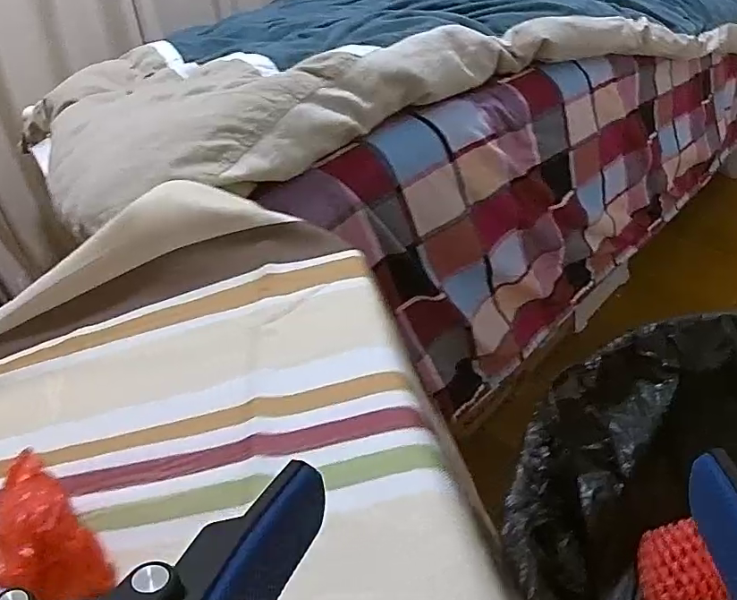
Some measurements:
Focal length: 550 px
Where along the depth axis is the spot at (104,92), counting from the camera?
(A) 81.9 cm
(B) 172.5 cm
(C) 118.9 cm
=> A
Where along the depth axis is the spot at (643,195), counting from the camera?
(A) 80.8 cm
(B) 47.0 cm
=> A
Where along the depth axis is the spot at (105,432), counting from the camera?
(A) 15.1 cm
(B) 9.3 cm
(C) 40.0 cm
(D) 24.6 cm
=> D
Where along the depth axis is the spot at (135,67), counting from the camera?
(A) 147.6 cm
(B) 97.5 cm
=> B
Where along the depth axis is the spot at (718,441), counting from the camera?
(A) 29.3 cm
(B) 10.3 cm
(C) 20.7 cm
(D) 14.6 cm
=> A
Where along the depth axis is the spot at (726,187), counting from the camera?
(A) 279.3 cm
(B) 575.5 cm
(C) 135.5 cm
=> C
